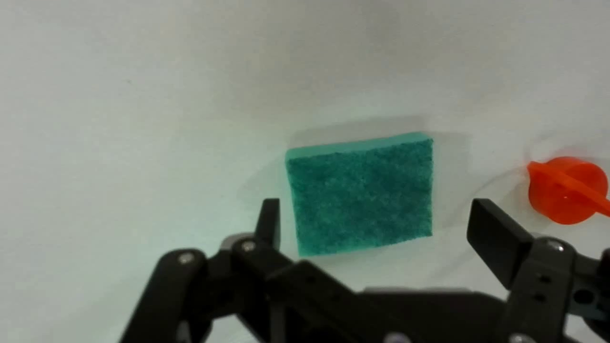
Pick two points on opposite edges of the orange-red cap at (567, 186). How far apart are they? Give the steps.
Actual size ≈ 4.3 cm
Opposite edges: (565, 156), (571, 224)
Size in the image = √((571 - 565)² + (224 - 156)²) = 68 px
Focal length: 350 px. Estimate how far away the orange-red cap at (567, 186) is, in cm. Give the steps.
Depth = focal length × actual size / size in the image = 350 × 4.3 / 68 = 22.1 cm
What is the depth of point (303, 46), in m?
0.19
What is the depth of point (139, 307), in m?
0.09
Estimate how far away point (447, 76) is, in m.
0.20
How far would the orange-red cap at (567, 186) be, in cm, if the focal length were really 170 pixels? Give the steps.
Depth = focal length × actual size / size in the image = 170 × 4.3 / 68 = 10.8 cm
